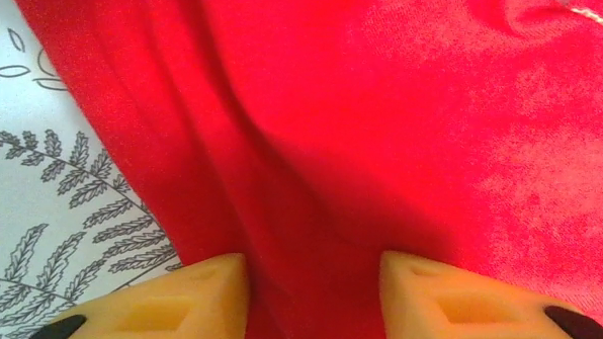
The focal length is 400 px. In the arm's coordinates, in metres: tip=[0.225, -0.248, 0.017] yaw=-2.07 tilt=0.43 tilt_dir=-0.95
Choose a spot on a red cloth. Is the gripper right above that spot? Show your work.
Red cloth: at (330, 74)
Going straight down, the gripper lands at: (313, 269)
Error right in the image ~ 0.004 m
Error up in the image ~ 0.045 m
Image right, in the arm's axes = (cos(yaw), sin(yaw)) = (cos(-2.07), sin(-2.07)) = (-0.479, -0.878)
Image up, in the arm's axes = (-sin(yaw), cos(yaw)) = (0.878, -0.479)
Move = error right * image right + error up * image up = 0.004 * (-0.479, -0.878) + 0.045 * (0.878, -0.479) = (0.038, -0.025) m
New position = tip + move = (0.225, -0.248) + (0.038, -0.025) = (0.263, -0.273) m
Length of the move = sqrt(0.038**2 + (-0.025)**2) = 0.045 m
Lined up (within 0.02 m)? 0.045 >= 0.02, so no
